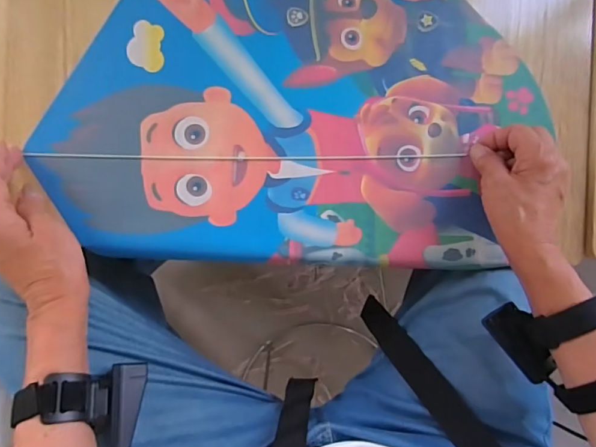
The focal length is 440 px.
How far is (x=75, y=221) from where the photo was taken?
42.6 cm

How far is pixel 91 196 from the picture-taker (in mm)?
429

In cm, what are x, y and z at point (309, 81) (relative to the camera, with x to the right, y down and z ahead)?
(1.2, -14.1, 43.6)

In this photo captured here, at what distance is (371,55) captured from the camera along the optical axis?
0.438 metres

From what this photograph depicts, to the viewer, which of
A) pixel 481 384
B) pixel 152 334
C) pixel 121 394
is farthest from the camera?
pixel 152 334

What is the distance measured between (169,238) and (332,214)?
0.531 ft

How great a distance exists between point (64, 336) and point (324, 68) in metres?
0.334

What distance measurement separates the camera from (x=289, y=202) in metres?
0.435

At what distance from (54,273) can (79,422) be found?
117mm

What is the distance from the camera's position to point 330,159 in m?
0.437

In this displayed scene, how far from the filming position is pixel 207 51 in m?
0.434

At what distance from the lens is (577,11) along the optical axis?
1.446ft

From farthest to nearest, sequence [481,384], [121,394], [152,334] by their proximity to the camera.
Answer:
[152,334] > [481,384] > [121,394]

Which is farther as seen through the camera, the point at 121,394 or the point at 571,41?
the point at 571,41

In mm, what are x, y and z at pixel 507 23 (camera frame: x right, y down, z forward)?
(215, -205, 443)

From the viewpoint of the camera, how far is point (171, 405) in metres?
0.407

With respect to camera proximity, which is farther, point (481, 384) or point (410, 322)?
point (410, 322)

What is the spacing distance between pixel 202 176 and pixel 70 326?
17.4 centimetres

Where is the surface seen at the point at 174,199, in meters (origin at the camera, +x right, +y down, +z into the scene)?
(-0.119, -0.023, 0.433)

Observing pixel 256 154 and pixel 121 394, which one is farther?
pixel 256 154

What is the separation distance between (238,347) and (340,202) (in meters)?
0.603

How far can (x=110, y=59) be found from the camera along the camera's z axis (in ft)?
1.415

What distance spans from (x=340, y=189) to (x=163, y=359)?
0.800ft
